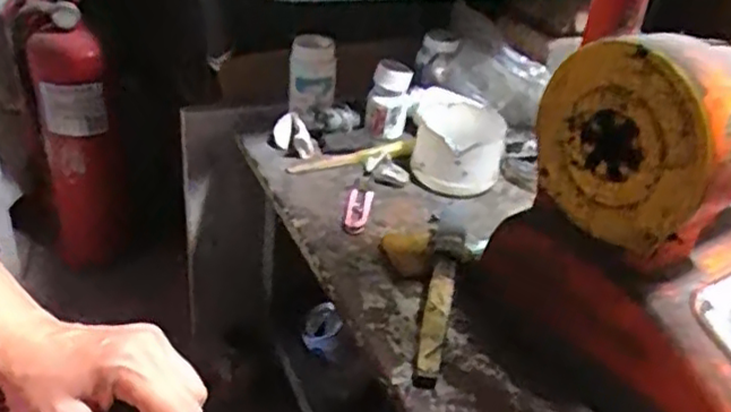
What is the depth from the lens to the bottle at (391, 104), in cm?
76.8
